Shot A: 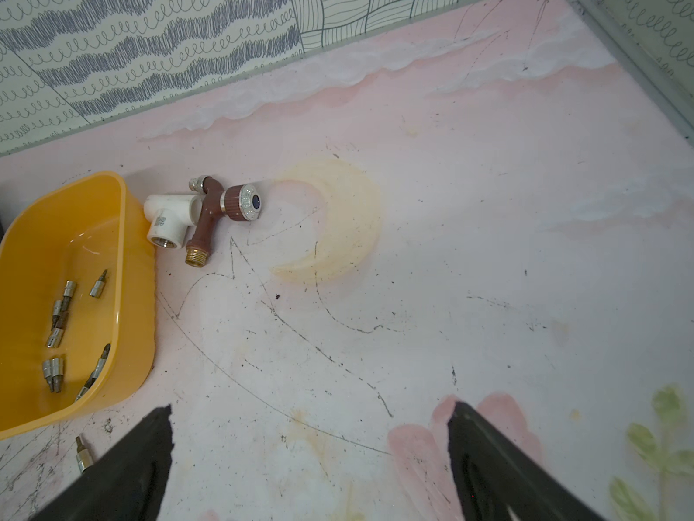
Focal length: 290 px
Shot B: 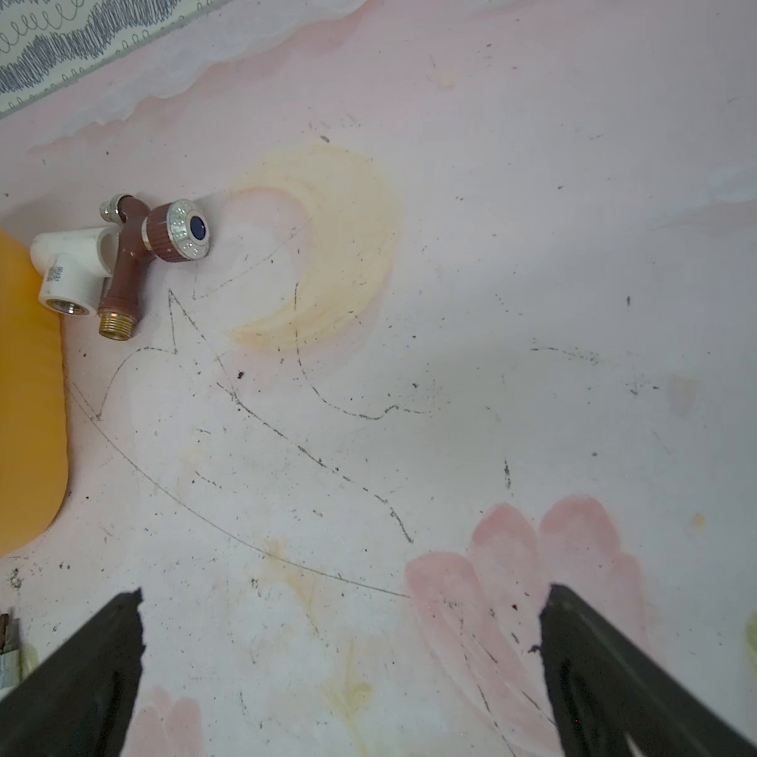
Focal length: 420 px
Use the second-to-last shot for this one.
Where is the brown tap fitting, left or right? left
